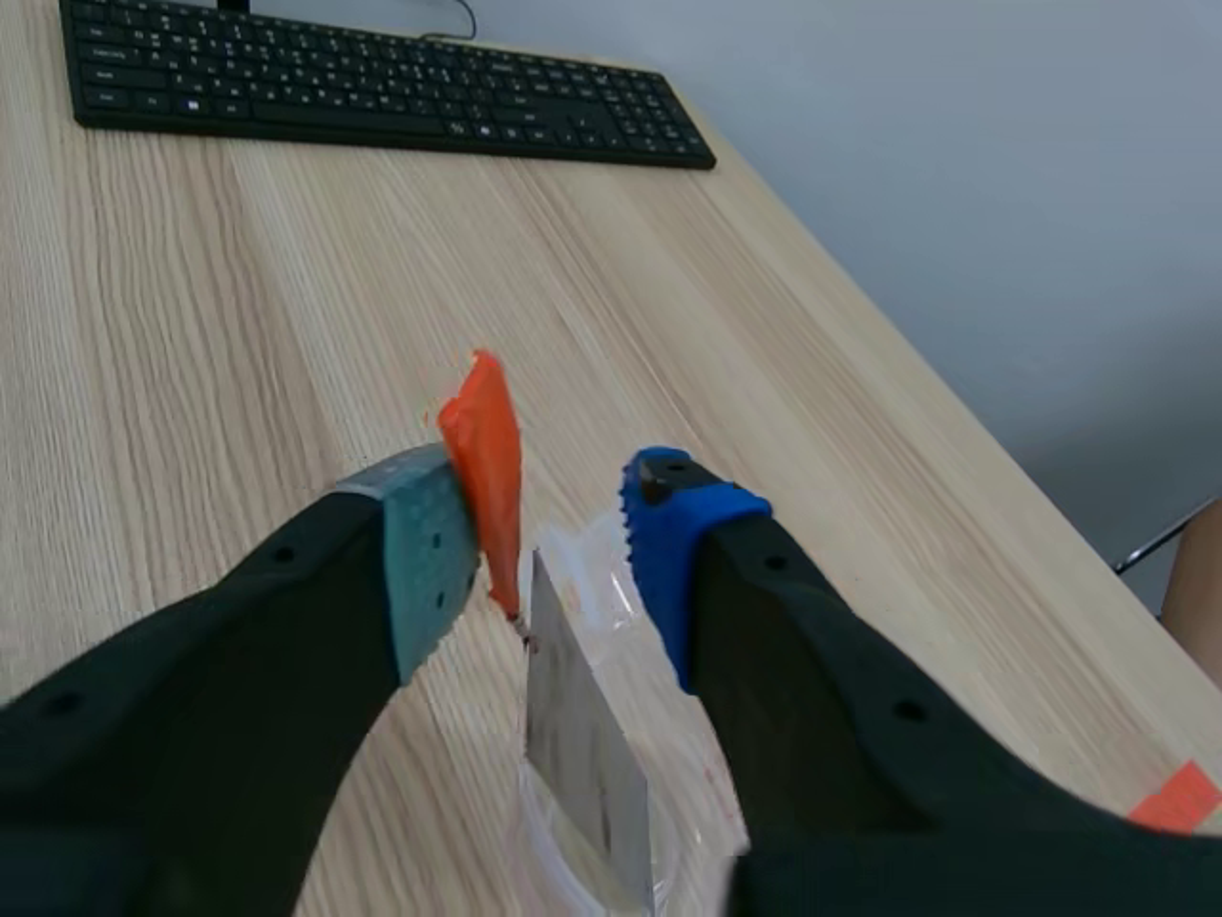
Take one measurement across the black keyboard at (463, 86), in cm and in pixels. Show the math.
True span ~ 40.6 cm
Edges: (65, 60), (679, 101)
Apparent span = sqrt((679 - 65)**2 + (101 - 60)**2) = 615 px
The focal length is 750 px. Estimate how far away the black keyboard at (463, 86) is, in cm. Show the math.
Distance from the camera = focal length * true span / apparent span = 750 * 40.6 / 615 = 49.5 cm
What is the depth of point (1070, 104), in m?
0.604
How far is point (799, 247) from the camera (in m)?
0.554
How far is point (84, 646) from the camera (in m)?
0.232
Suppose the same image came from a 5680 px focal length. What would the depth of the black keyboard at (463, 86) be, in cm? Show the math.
Distance from the camera = focal length * true span / apparent span = 5680 * 40.6 / 615 = 375.0 cm
